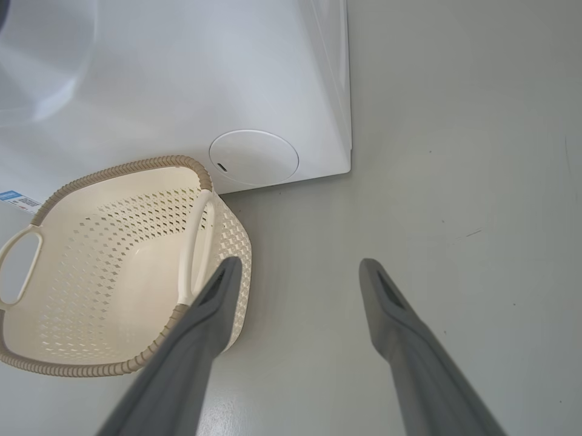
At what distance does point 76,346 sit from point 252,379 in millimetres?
243

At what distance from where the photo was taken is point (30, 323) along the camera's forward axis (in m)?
0.347

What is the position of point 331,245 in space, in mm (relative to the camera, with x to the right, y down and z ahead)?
(49, 33, 356)

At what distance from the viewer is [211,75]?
0.247 meters

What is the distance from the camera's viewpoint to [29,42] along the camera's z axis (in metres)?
0.242

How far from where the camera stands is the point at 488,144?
33.8 cm

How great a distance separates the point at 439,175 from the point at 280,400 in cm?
30.5

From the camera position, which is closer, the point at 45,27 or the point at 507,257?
the point at 45,27

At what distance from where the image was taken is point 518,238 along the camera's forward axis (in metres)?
0.287

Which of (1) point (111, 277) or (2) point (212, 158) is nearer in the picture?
(2) point (212, 158)

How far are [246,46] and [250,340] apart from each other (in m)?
0.298

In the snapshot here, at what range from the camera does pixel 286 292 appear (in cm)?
35.1

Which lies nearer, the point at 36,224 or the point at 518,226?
the point at 518,226

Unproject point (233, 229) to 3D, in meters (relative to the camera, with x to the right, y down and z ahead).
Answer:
(-0.063, 0.013, 0.327)

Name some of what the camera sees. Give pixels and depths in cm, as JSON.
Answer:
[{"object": "small blue label", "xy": [7, 195], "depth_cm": 45.6}, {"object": "round white cover", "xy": [253, 157], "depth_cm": 34.7}, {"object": "washing machine", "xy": [145, 91], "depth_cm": 26.5}]

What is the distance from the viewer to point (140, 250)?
467 mm

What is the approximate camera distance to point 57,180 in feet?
1.333

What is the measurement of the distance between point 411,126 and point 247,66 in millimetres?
244
